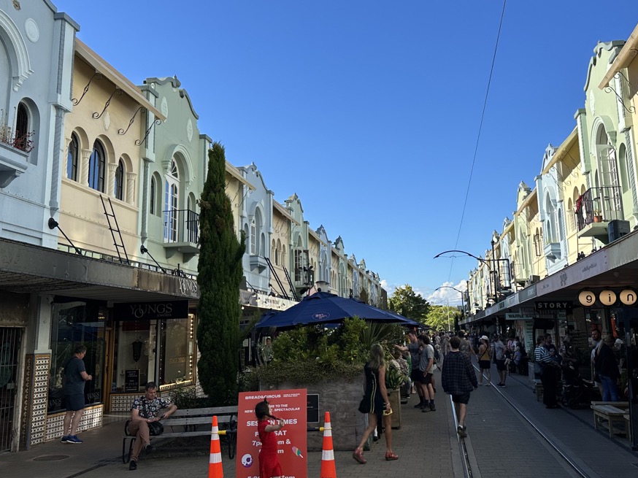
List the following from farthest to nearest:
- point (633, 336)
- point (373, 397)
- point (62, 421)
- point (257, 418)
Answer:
point (633, 336) > point (62, 421) > point (373, 397) > point (257, 418)

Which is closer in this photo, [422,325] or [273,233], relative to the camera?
[422,325]

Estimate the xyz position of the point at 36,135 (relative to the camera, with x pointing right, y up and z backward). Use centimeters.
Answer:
(-574, 212, -1379)

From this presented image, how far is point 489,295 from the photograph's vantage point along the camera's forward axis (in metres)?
49.5

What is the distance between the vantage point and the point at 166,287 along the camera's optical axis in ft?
46.1

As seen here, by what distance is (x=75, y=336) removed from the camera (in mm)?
15307

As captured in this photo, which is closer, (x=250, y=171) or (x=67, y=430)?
(x=67, y=430)

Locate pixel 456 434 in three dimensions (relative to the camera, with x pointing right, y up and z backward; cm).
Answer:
(244, -345, -1201)

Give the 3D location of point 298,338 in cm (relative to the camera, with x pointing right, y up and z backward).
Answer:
(-33, -164, -1132)

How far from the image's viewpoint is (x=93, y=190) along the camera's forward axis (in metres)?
16.1

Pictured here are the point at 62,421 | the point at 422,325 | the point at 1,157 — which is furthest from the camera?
the point at 422,325

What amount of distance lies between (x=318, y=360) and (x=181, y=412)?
2.36m

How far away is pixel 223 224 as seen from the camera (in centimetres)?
1287

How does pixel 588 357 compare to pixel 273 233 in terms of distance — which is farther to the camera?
pixel 273 233

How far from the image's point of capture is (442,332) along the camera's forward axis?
2274 inches

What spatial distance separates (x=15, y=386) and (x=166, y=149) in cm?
881

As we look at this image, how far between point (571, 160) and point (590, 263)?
15058 millimetres

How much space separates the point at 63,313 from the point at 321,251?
123ft

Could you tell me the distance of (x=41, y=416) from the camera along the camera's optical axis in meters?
13.4

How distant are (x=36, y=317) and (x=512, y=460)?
9115 mm

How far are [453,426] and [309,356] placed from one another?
12.3ft

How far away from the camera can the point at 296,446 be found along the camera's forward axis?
304 inches

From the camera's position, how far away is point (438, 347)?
38.9 m
